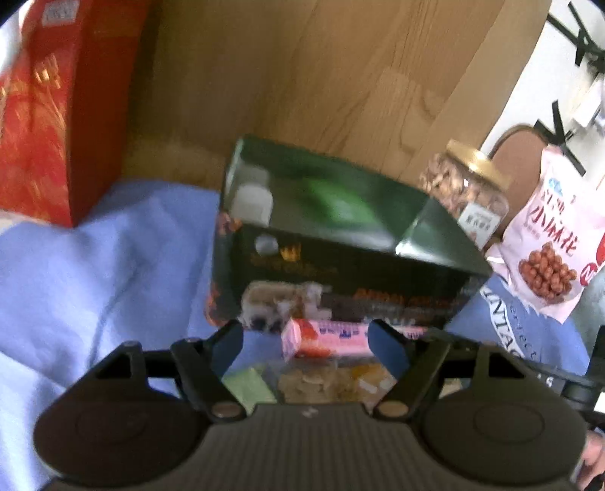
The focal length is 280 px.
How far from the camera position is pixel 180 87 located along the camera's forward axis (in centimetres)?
21.6

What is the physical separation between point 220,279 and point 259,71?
206mm

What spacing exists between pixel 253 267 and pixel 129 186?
0.185 meters

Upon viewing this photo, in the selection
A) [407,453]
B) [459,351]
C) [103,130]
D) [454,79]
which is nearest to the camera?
[407,453]

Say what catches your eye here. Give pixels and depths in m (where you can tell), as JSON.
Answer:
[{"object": "pink snack pack", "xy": [325, 338], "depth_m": 0.166}, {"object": "green packet", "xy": [250, 385]}, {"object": "dark open box", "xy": [333, 242], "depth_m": 0.135}, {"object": "red box", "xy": [49, 106]}, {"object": "blue cloth", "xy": [95, 264], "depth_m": 0.151}]

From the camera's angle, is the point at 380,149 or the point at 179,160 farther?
the point at 380,149

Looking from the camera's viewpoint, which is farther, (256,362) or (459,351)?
(256,362)

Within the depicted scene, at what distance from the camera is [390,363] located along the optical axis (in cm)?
10.7

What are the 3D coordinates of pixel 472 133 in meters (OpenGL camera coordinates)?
(0.205, 0.159, -0.286)

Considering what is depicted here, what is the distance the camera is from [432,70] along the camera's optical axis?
227 mm

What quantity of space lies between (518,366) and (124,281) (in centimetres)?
20.4

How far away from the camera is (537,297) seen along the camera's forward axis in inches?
13.27

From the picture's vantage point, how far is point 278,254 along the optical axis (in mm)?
133

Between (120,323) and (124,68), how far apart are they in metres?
0.203

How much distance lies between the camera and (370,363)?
0.560 ft

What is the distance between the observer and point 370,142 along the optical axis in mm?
292

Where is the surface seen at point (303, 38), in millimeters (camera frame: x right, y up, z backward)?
(-6, 205, -202)

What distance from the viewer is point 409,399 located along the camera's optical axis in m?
0.063
